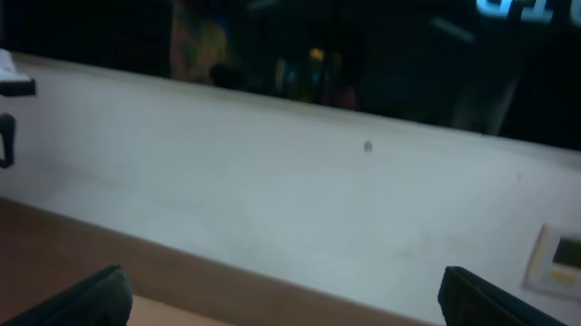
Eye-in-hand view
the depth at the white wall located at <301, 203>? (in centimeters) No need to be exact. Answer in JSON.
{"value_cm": 69}
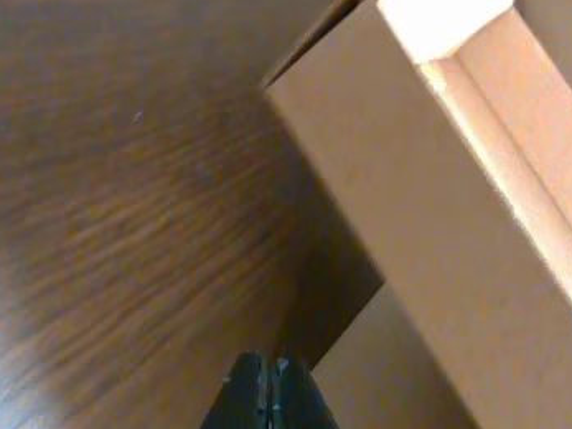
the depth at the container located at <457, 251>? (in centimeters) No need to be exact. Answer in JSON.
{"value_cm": 13}
